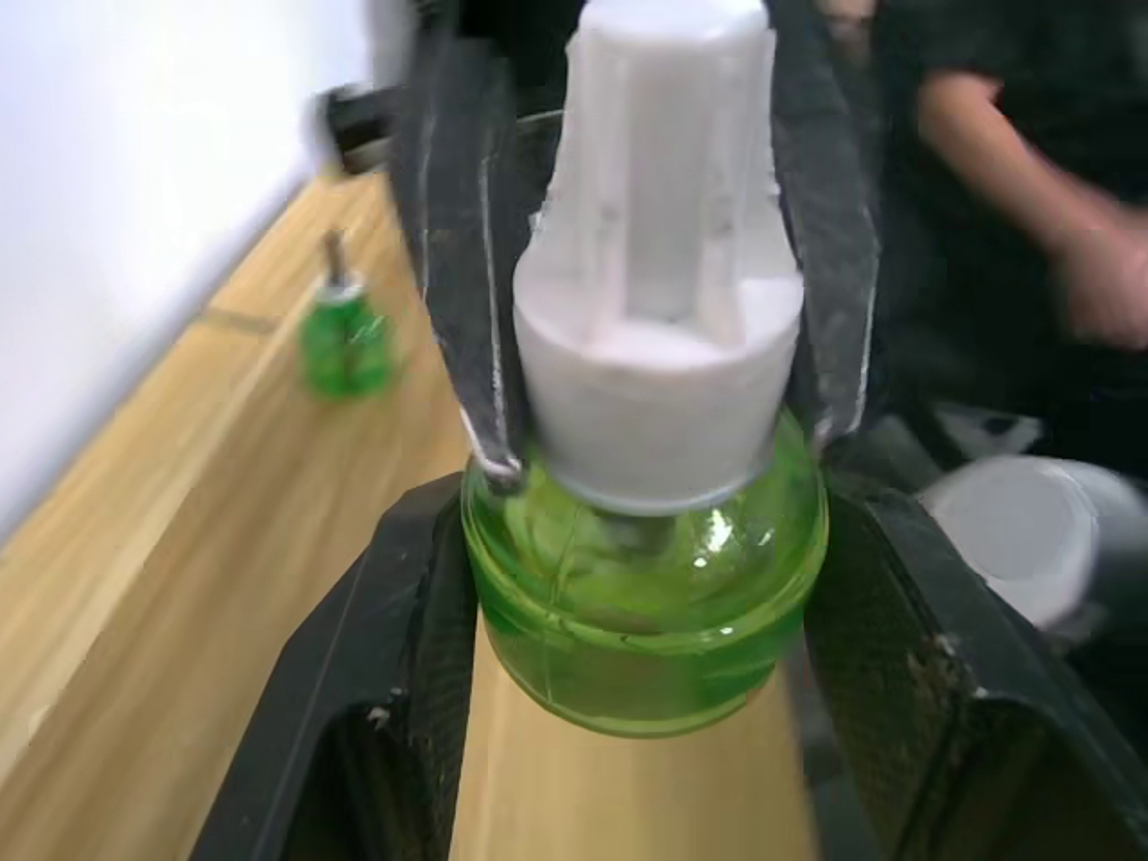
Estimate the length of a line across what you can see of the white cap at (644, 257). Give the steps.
Real size ~ 2.3 cm
Opposite edges: (522, 257), (791, 257)
Apparent size = 791 - 522 = 269 px
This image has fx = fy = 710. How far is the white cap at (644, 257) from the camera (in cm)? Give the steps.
Depth = focal length * real size / apparent size = 710 * 2.3 / 269 = 6.1 cm
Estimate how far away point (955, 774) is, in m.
0.060
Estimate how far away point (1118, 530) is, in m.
0.292
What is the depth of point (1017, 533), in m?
0.301
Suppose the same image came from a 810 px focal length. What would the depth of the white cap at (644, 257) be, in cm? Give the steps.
Depth = focal length * real size / apparent size = 810 * 2.3 / 269 = 6.9 cm
